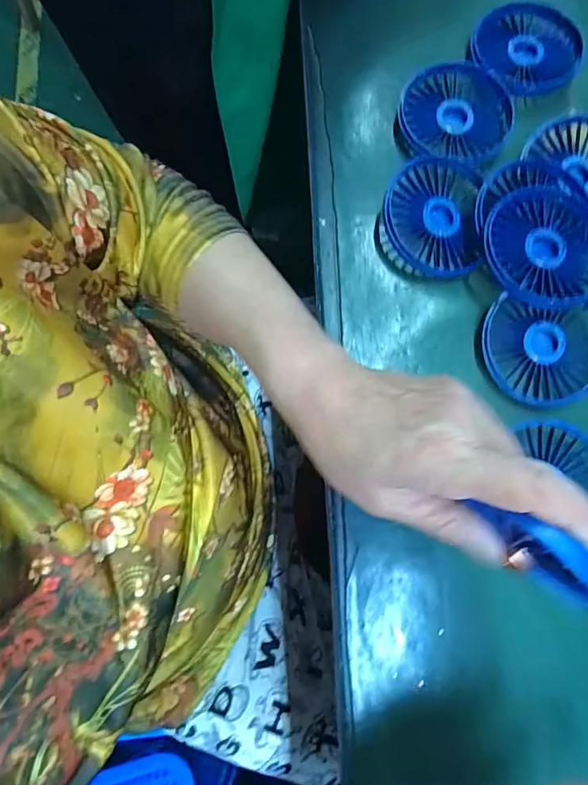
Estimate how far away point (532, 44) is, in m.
0.366
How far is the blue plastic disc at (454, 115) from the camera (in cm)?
36.1
